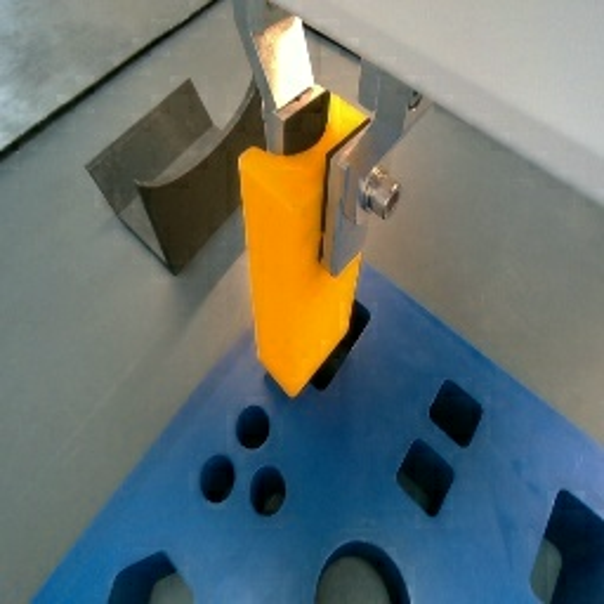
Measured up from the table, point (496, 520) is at 5.1 cm.
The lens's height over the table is 24.3 cm.
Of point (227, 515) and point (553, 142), point (227, 515) is lower.
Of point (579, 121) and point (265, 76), point (579, 121) is higher.
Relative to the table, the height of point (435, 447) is 5.0 cm.
